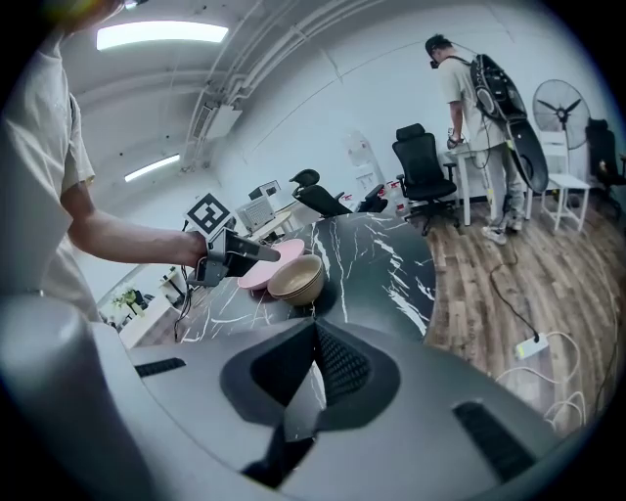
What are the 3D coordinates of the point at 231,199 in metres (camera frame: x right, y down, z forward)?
(-2.581, -1.506, 4.071)

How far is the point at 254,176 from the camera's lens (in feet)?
10.008

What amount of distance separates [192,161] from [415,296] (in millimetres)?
5263

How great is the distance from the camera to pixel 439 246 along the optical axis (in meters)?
1.132

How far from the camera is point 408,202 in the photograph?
66.59 inches

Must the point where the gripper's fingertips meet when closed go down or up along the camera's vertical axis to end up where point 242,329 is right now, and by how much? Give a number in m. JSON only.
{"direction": "down", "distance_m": 0.125}

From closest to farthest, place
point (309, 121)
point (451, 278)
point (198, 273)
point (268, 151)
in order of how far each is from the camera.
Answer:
point (198, 273)
point (451, 278)
point (309, 121)
point (268, 151)

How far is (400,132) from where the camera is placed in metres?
1.320

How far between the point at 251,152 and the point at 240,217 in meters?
2.434

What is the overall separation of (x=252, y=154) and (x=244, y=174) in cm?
67.1

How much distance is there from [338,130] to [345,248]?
6.923 ft

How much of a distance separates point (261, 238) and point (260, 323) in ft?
2.741

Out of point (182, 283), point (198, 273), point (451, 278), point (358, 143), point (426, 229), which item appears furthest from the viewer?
point (182, 283)

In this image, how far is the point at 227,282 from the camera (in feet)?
1.889

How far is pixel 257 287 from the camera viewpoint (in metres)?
0.364

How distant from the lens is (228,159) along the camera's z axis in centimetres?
318.7

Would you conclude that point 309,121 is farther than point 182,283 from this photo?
No

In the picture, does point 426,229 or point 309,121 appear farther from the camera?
point 309,121

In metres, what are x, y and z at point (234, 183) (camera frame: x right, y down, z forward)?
(-2.238, -1.785, 3.598)

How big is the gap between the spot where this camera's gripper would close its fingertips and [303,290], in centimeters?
12.9

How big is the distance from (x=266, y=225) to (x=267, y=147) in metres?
2.078

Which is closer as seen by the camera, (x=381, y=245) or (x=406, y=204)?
(x=381, y=245)

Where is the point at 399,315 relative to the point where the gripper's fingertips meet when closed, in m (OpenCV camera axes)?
(0.119, 0.037, 0.065)

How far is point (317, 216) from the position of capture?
111.48 inches

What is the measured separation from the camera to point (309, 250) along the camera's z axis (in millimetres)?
493

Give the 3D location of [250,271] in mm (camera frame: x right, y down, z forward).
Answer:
(-230, 84, 500)

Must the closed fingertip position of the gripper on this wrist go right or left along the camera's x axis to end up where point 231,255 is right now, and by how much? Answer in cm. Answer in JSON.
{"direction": "left", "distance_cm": 15.4}
